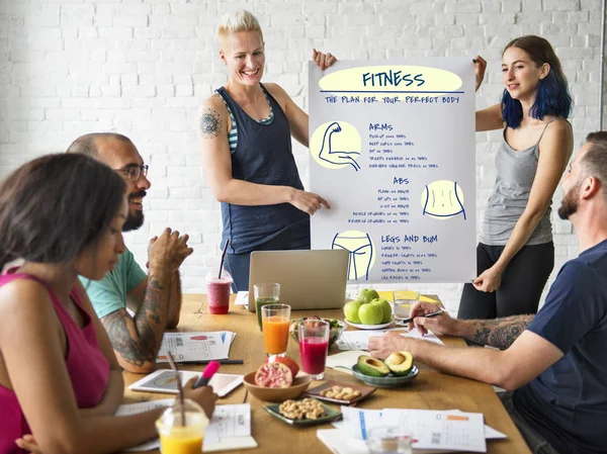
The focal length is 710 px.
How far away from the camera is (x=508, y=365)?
5.38 feet

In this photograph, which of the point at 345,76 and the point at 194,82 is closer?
the point at 345,76

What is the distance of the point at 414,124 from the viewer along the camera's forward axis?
9.96 ft

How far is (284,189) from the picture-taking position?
2914 mm

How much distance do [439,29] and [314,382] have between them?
10.3ft

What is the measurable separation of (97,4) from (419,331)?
3.18 metres

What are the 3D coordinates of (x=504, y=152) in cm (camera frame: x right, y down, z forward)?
(88, -33, 313)

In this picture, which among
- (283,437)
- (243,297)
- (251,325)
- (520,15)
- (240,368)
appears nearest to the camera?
(283,437)

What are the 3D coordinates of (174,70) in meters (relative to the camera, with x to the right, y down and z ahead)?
(-0.78, -0.95, 4.32)

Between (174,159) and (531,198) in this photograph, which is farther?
(174,159)

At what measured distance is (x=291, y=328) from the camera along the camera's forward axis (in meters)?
2.01

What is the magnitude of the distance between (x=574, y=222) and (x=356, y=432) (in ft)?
3.01

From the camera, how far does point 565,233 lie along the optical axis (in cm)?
440

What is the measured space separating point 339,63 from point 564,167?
1.03 meters

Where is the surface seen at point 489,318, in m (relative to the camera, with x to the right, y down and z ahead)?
(0.81, 0.40, 3.11)

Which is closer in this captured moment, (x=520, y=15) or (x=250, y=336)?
(x=250, y=336)

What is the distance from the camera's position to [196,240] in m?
4.41

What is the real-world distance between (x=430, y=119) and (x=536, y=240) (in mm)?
680

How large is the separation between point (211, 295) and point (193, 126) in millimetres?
2190

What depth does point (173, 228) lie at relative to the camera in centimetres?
445

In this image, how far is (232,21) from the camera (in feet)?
9.47

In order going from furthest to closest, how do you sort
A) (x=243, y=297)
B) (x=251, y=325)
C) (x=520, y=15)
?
(x=520, y=15) → (x=243, y=297) → (x=251, y=325)

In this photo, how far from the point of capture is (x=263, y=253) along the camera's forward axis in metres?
2.23
